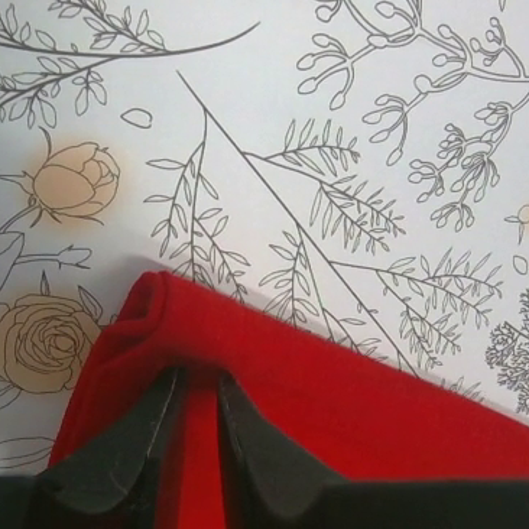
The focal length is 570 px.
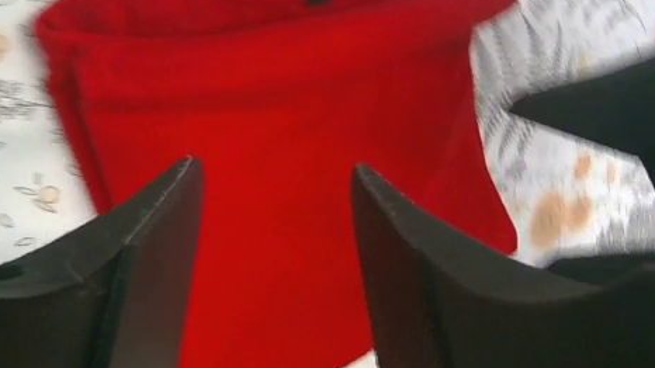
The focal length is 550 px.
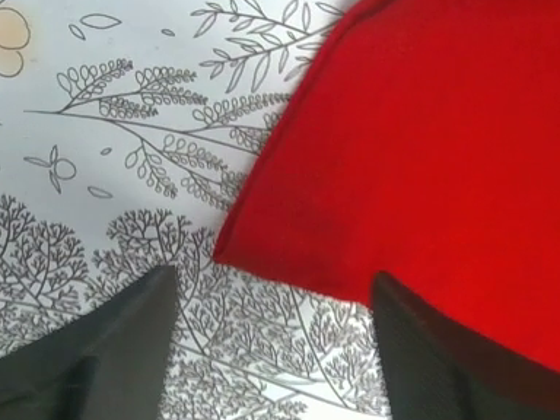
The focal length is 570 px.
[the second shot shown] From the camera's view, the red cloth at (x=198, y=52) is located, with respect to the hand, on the left.
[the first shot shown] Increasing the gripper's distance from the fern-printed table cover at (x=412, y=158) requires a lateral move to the left.
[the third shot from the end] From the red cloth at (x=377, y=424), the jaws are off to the left as seen in the photo.
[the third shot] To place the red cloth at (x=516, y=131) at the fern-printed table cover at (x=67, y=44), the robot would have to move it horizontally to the left in the image.
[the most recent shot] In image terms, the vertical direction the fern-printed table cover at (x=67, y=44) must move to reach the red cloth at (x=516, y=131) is down.
